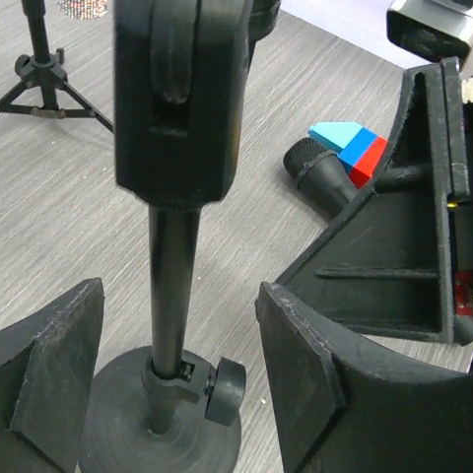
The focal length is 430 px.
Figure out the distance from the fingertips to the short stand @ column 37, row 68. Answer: 322mm
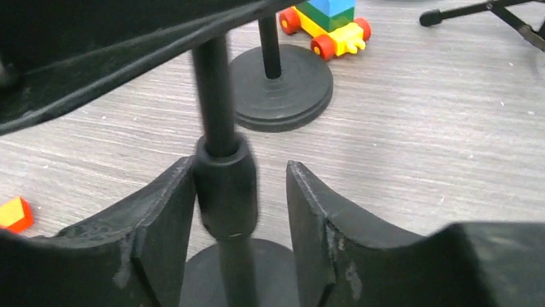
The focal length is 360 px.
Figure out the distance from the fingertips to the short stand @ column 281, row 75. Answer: 210mm
